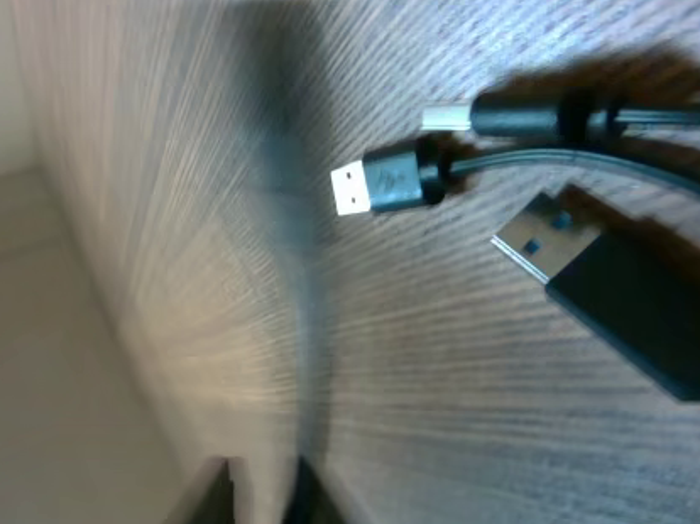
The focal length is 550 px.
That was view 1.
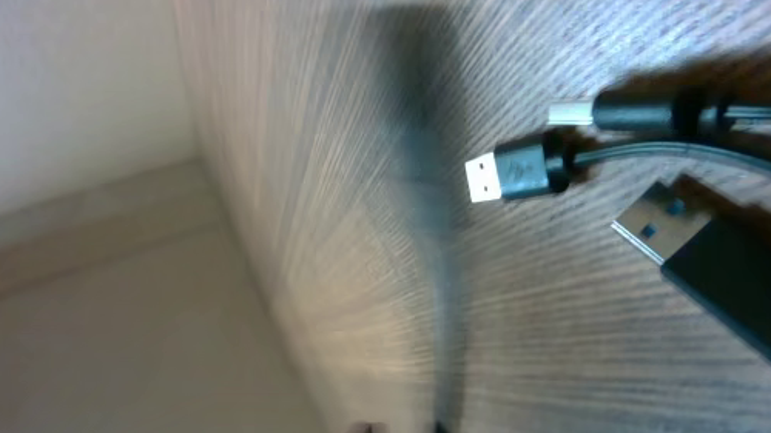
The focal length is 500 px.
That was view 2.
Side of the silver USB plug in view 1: right.
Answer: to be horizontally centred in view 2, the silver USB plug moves left.
